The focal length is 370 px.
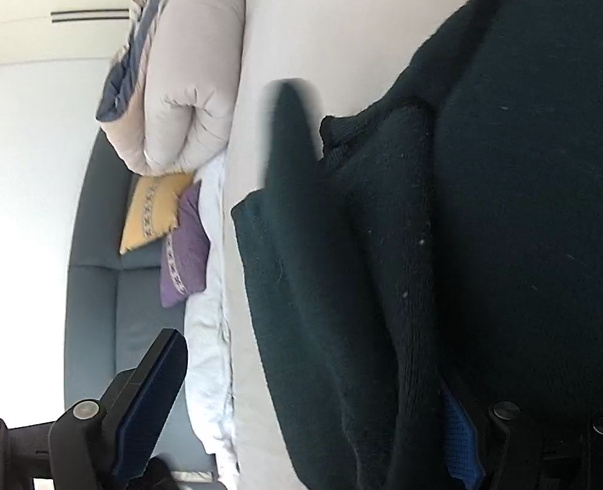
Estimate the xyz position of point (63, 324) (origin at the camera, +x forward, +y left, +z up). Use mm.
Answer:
(1685, 1294, -436)

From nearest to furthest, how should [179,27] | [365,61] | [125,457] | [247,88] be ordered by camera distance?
1. [125,457]
2. [365,61]
3. [247,88]
4. [179,27]

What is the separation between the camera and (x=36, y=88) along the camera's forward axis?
6.499 ft

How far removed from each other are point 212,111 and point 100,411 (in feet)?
3.392

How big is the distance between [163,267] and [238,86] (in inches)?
32.81

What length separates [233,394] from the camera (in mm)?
1049

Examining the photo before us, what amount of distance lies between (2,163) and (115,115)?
1.532 meters

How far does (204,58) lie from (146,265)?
1.052 m

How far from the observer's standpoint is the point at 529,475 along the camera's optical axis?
0.055 meters

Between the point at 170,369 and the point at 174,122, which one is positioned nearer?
the point at 170,369

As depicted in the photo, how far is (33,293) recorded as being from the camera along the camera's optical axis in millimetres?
1674

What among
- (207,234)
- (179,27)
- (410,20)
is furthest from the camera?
(207,234)

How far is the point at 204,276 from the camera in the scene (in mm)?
1271

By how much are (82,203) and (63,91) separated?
39.96 inches

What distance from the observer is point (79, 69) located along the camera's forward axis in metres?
2.113

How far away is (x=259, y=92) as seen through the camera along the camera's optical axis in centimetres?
63.3

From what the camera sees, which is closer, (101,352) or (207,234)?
(207,234)

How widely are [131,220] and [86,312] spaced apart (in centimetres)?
53.6

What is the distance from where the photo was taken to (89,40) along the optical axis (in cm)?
197.0

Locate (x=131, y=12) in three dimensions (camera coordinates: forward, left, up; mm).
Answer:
(1199, 702, 963)

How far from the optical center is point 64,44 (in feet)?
6.356

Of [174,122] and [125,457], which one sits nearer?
[125,457]

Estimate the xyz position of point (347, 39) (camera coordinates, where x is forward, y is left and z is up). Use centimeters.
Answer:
(26.5, -3.8, 16.6)
